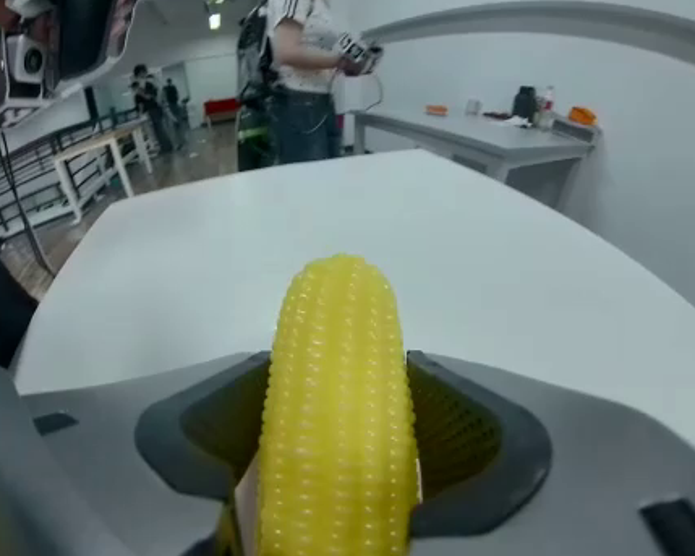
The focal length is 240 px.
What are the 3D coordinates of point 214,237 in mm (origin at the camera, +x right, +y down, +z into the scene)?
(-145, -41, 245)

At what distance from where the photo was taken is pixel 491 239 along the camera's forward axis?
23.7 centimetres

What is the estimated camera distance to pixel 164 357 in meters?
0.146

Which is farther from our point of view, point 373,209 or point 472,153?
point 472,153

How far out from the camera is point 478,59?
1191mm

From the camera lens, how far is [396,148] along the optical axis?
7.966ft

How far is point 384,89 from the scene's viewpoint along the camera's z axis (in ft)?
7.052

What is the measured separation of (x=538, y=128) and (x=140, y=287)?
5.561 feet

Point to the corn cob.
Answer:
[337,449]

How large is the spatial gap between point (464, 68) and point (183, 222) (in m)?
2.127

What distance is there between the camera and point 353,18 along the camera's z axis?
1.820 m

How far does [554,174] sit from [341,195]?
5.313ft

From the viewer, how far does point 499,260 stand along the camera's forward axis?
0.213 m

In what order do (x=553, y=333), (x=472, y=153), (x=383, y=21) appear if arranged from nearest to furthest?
(x=553, y=333)
(x=472, y=153)
(x=383, y=21)

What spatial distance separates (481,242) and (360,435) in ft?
0.720

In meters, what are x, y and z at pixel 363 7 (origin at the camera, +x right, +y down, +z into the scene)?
(0.201, -2.811, 1.625)

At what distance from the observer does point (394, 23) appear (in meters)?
1.483

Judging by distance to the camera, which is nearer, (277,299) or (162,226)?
(277,299)
